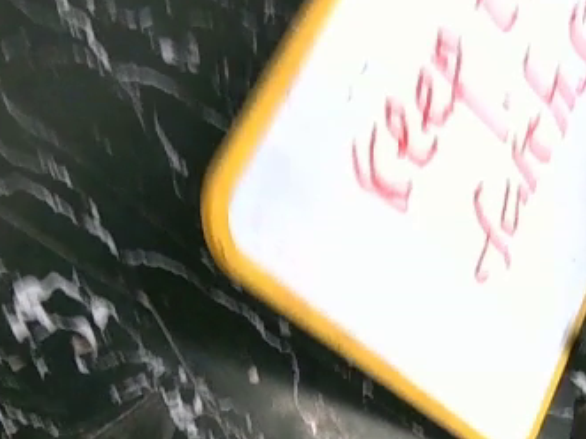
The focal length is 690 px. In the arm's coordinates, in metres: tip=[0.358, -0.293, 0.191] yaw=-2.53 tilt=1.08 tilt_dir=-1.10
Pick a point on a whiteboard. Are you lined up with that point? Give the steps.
Whiteboard: pixel (427, 172)
Where the gripper would land if lowered straight down: (268, 433)
Error right in the image: about 0.039 m
Error up in the image: about 0.087 m
Image right, in the arm's axes = (cos(yaw), sin(yaw)) = (cos(-2.53), sin(-2.53)) = (-0.819, -0.574)
Image up, in the arm's axes = (-sin(yaw), cos(yaw)) = (0.574, -0.819)
Move = error right * image right + error up * image up = 0.039 * (-0.819, -0.574) + 0.087 * (0.574, -0.819) = (0.018, -0.094) m
Target = tip + move = (0.358, -0.293) + (0.018, -0.094) = (0.376, -0.387) m
Length of the move = sqrt(0.018^2 + (-0.094)^2) = 0.096 m
Lined up (within 0.02 m)? 0.096 >= 0.02, so no
